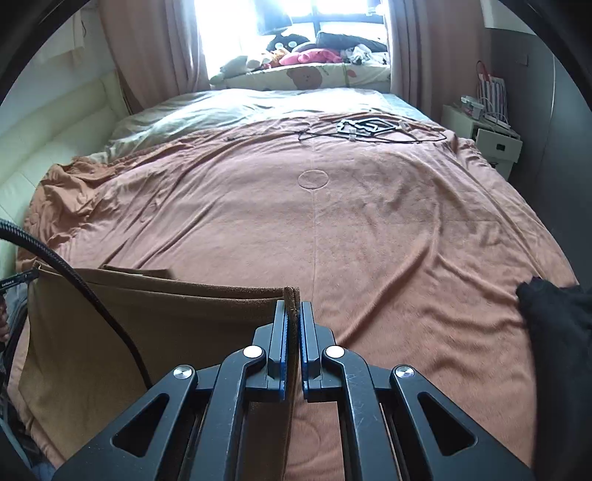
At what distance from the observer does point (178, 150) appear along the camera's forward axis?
2.006ft

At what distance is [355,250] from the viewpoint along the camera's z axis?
26.8cm

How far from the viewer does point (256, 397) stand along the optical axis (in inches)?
2.75

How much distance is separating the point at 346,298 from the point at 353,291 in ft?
0.038

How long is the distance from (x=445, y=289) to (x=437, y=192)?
7.04 inches

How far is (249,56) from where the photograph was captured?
1.104 meters

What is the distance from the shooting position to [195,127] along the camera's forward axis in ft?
2.363

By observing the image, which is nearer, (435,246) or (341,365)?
(341,365)

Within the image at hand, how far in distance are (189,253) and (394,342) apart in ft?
0.903

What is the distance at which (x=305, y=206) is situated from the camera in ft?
1.082

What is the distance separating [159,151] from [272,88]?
893 mm

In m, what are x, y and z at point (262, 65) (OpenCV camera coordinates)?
(-0.208, -1.184, 1.138)

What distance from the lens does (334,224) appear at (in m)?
0.300

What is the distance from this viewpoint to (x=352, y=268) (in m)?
0.252

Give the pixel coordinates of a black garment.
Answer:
(555,318)

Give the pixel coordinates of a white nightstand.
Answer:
(485, 133)

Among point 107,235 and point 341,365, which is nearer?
point 341,365

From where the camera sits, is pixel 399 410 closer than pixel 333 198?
Yes

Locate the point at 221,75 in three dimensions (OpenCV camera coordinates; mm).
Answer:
(-468, -1106, 1115)
